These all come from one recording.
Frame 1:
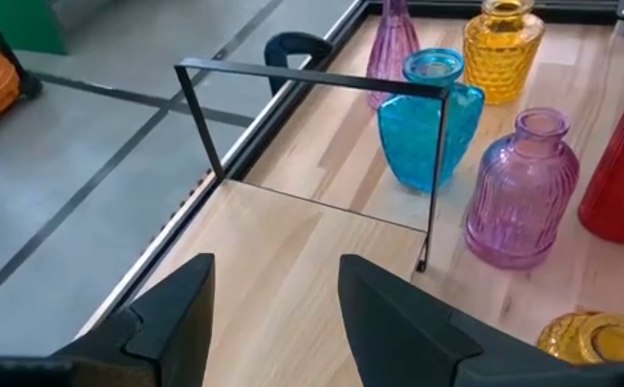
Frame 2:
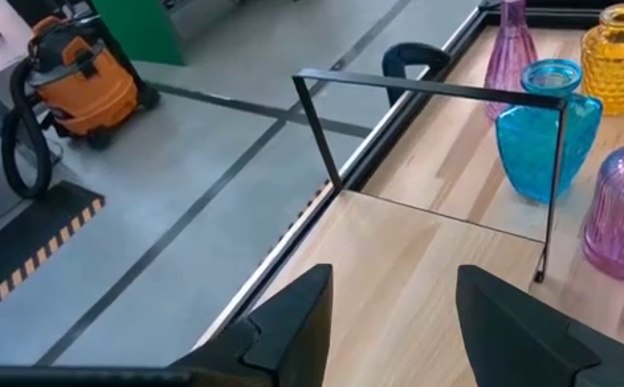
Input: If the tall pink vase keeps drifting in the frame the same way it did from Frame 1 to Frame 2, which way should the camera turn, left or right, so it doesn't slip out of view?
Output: right
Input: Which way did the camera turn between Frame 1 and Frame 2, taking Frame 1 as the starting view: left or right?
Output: left
